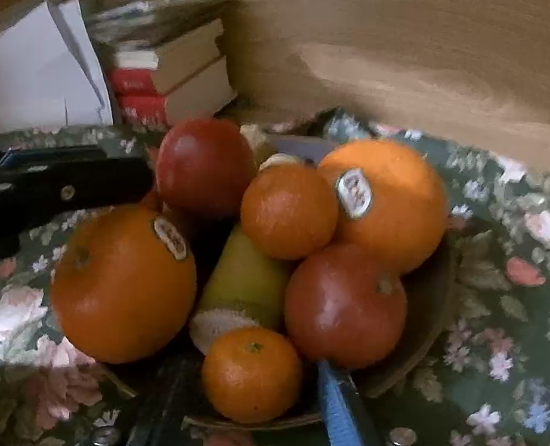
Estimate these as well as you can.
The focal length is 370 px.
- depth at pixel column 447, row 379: 13.5 centimetres
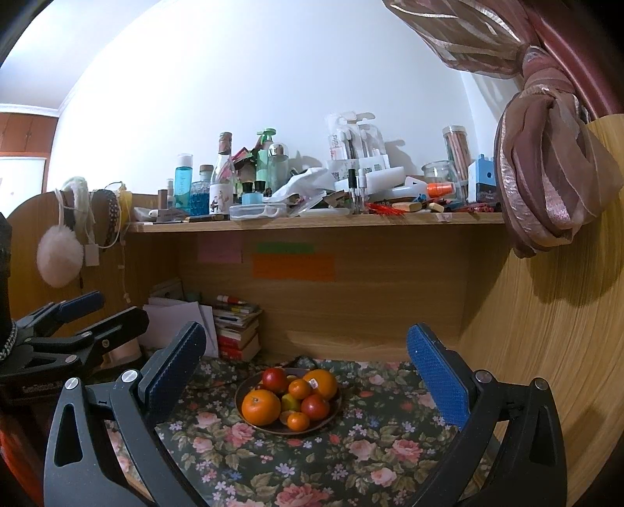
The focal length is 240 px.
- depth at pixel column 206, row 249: 63.2 centimetres
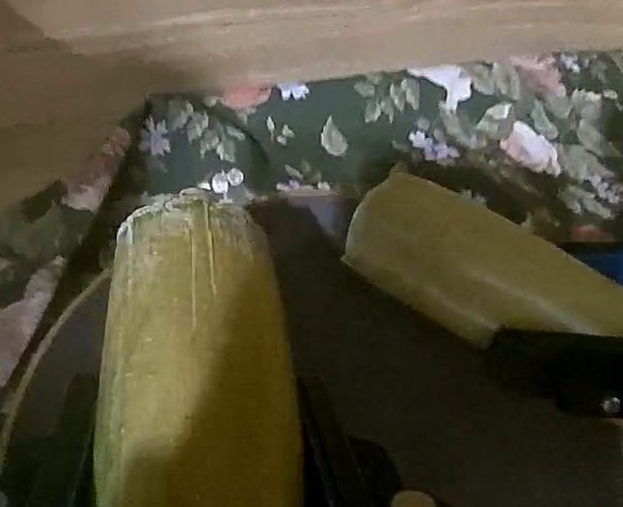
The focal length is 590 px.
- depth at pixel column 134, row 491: 7.7 centimetres
